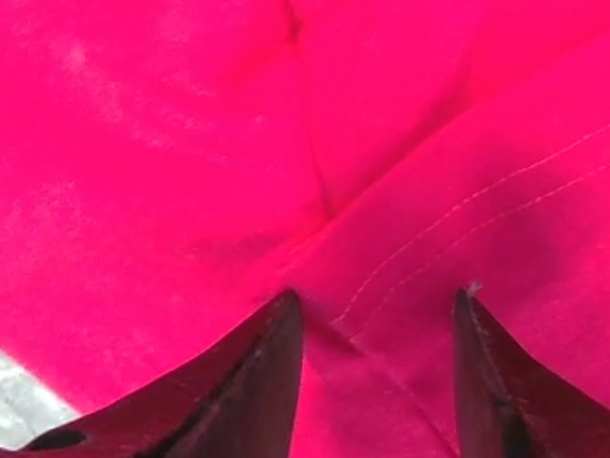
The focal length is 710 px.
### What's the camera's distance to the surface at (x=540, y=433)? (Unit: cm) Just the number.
7.4

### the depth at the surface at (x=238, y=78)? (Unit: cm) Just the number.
13.3

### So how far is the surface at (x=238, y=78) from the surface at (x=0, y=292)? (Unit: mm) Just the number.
72

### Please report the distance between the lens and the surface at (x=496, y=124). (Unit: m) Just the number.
0.132

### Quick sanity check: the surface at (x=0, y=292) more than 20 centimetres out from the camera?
no

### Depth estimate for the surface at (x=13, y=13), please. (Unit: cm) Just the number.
13.4

